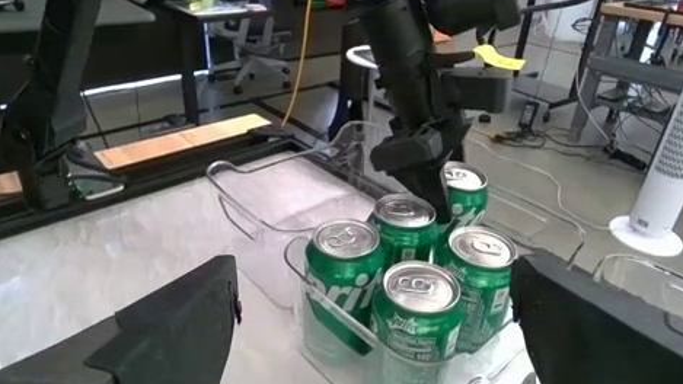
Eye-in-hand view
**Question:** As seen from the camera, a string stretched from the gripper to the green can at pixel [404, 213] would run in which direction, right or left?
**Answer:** right

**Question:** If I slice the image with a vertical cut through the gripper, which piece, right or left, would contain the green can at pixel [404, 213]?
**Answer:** right

